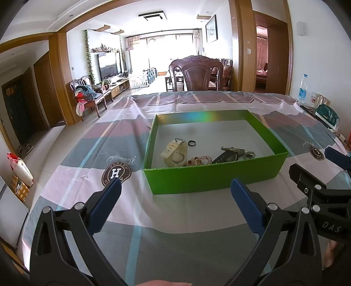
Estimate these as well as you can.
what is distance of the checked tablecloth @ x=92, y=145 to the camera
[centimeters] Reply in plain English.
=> From the lens, the checked tablecloth @ x=92, y=145 is about 39.5 cm away.
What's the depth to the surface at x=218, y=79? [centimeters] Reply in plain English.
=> The depth of the surface at x=218, y=79 is 100.3 cm.
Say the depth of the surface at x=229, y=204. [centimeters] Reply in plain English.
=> The estimated depth of the surface at x=229, y=204 from the camera is 20.9 cm.
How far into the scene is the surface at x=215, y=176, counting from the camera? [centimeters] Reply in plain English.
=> The z-distance from the camera to the surface at x=215, y=176 is 21.3 cm.
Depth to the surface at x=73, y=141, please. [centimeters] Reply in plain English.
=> The scene depth at the surface at x=73, y=141 is 191.1 cm.
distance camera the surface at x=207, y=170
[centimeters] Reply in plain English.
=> The scene depth at the surface at x=207, y=170 is 20.3 cm.
